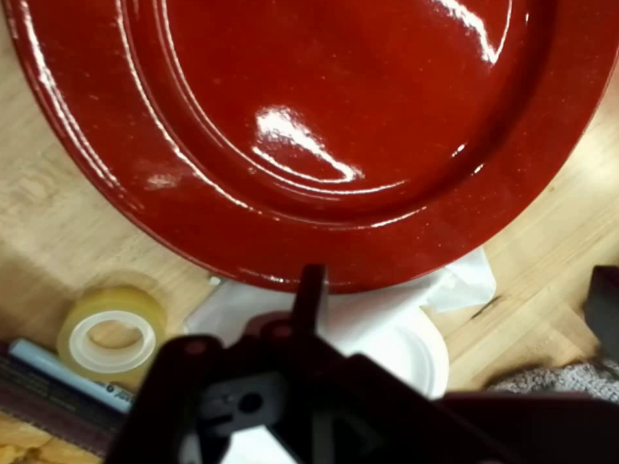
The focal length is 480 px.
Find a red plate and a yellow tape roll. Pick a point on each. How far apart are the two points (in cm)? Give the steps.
Red plate: pixel (345, 93), depth ≈ 21.9 cm
Yellow tape roll: pixel (112, 331), depth ≈ 22.2 cm
Offset across the image ≈ 15.5 cm
Depth offset = 22.2 − 21.9 = 0.3 cm
Total distance = √(offset across the image² + depth offset²) = √(15.5² + 0.3²) = 15.5 cm
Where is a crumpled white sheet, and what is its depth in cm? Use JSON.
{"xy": [458, 283], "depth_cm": 26.4}
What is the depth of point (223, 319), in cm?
21.7
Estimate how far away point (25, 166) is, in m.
0.187
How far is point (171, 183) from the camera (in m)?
0.194
